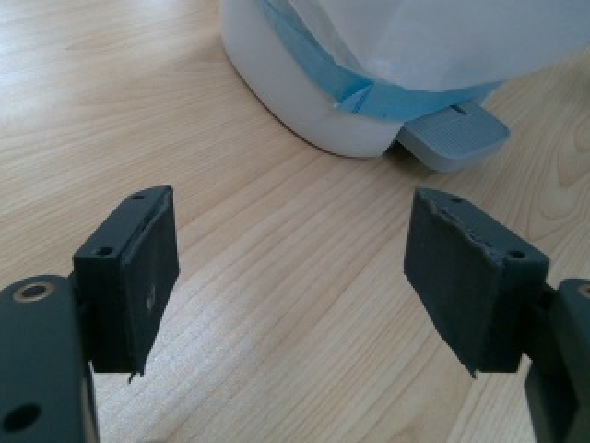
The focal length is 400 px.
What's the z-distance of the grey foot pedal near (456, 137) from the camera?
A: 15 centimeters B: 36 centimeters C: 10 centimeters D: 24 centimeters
D
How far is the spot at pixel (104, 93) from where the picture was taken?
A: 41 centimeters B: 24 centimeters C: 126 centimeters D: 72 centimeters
B
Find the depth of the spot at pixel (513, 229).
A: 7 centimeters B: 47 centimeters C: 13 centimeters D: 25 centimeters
D
